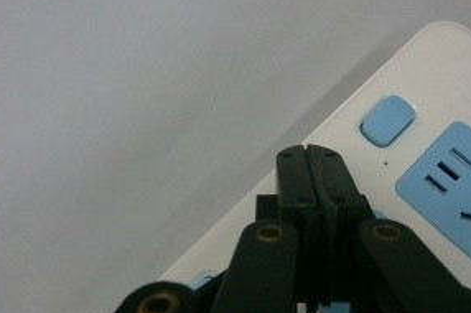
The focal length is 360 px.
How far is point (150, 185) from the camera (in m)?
0.151
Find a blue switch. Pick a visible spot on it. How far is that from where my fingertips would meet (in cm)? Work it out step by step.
Where the fingertips would meet: at (307, 173), depth ~ 11.4 cm
Blue switch: at (387, 117), depth ~ 12.1 cm
Forward = object depth - fingertip depth = 12.1 - 11.4 = 0.7 cm
Right of the fingertips ~ 2.8 cm
Down from the fingertips ~ -1.8 cm
Straight-line distance = sqrt(forward**2 + right**2 + down**2) = sqrt(0.7**2 + 2.8**2 + (-1.8)**2) = 3.4 cm
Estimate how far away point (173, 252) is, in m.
0.141
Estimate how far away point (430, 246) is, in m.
0.108
